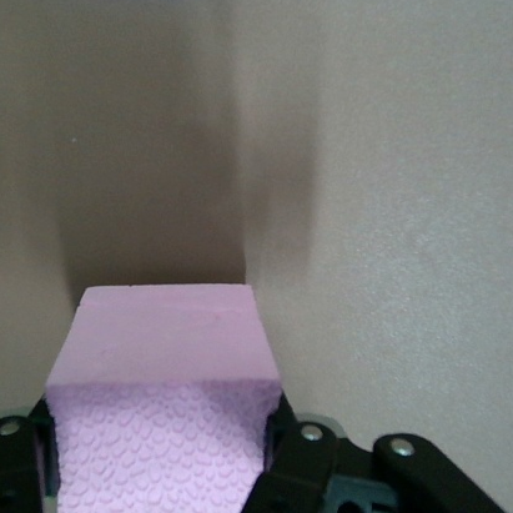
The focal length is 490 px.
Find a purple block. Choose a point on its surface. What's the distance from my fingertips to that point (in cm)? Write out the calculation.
Where the fingertips would meet: pixel (170, 401), depth ~ 16.4 cm
Purple block: pixel (165, 381), depth ~ 11.9 cm
Ahead = object depth - fingertip depth = 11.9 - 16.4 = -4.5 cm
Right of the fingertips ~ 0.1 cm
Down from the fingertips ~ -2.2 cm
Distance = sqrt(ahead**2 + right**2 + down**2) = sqrt((-4.5)**2 + 0.1**2 + (-2.2)**2) = 5.0 cm
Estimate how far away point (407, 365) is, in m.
0.183
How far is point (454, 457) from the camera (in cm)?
19.0
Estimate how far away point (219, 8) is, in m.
0.159
